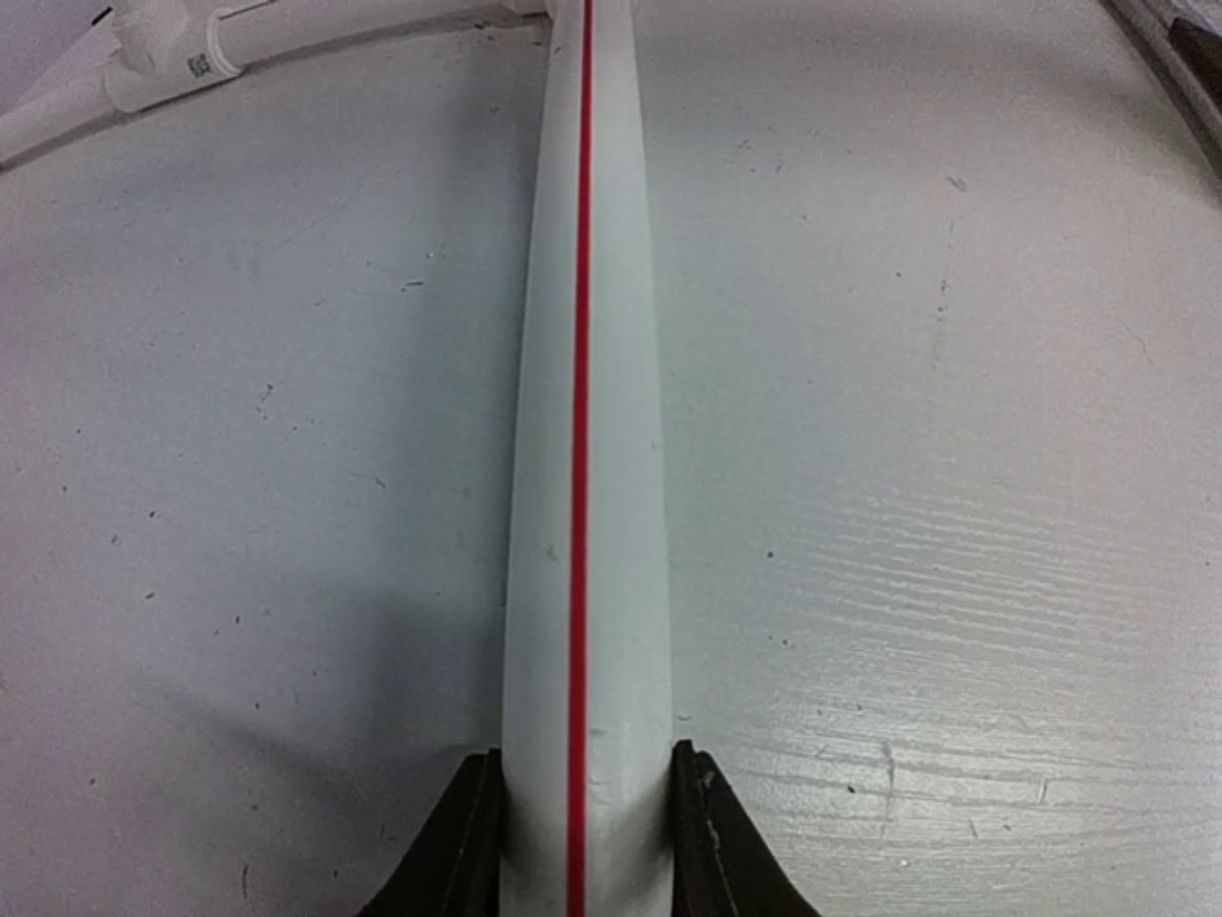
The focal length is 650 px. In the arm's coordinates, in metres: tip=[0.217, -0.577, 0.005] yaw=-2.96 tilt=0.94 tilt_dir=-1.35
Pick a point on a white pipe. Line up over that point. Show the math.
White pipe: pixel (621, 730)
Where the gripper would land: (596, 775)
Error right in the image ≈ 0.004 m
Error up in the image ≈ 0.006 m
Image right, in the arm's axes = (cos(yaw), sin(yaw)) = (cos(-2.96), sin(-2.96)) = (-0.984, -0.181)
Image up, in the arm's axes = (-sin(yaw), cos(yaw)) = (0.181, -0.984)
Move = error right · image right + error up · image up = 0.004 · (-0.984, -0.181) + 0.006 · (0.181, -0.984) = (-0.003, -0.007) m
Goal = tip + move = (0.217, -0.577) + (-0.003, -0.007) = (0.214, -0.584) m
Length of the move = √((-0.003)² + (-0.007)²) = 0.008 m
Lined up before moving (within 0.02 m)? 0.008 < 0.02, so yes
